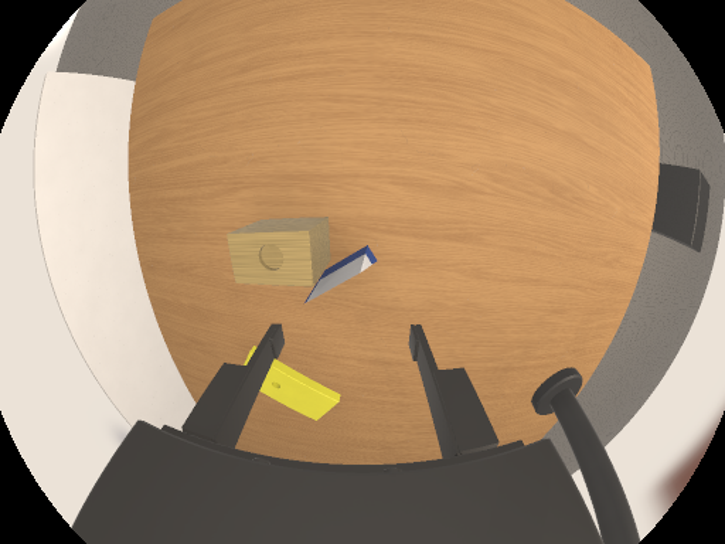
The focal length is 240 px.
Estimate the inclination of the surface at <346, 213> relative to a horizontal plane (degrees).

0

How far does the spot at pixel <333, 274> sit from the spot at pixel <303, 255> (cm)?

3.7

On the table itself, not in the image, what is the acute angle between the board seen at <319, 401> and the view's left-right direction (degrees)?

34

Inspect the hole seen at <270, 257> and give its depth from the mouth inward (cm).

0.4

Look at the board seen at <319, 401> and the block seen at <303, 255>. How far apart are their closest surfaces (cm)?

11.7

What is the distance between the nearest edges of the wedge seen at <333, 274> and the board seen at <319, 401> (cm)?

13.1

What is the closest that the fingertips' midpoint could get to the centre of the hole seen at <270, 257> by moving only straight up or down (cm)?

6.4

